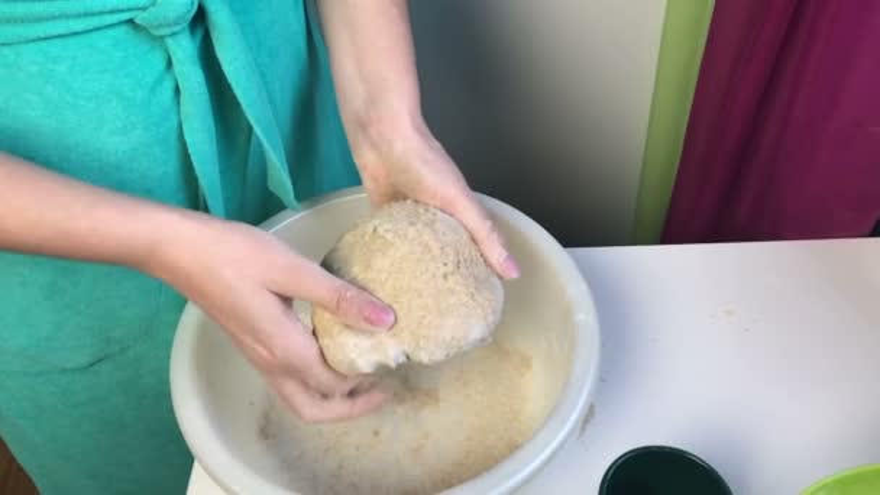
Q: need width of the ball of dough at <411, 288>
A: About 0.135 metres
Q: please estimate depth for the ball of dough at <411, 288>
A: About 0.874 metres
